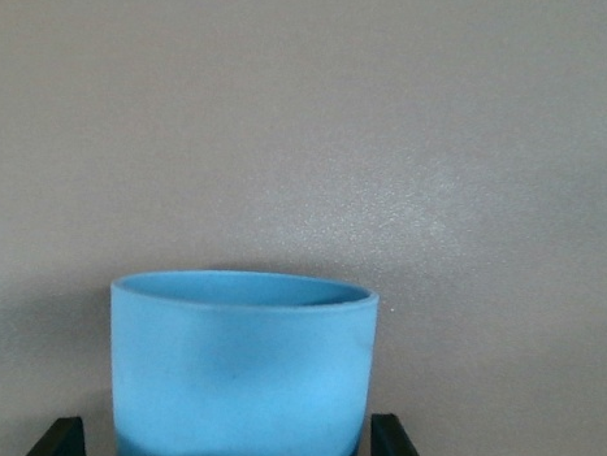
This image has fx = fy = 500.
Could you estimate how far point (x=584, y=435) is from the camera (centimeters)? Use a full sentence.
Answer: From the viewpoint of this photo, point (x=584, y=435) is 18.8 centimeters away.
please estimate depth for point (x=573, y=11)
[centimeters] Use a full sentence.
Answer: The depth of point (x=573, y=11) is 20.1 centimeters.
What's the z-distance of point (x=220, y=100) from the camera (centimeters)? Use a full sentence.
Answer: Measured from the camera, point (x=220, y=100) is 19.1 centimeters away.
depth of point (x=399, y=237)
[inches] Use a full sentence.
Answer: Looking through the camera, point (x=399, y=237) is about 7.5 inches away.
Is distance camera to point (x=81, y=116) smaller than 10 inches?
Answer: yes
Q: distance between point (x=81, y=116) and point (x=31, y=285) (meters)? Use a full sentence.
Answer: Between point (x=81, y=116) and point (x=31, y=285), the distance is 0.067 meters.
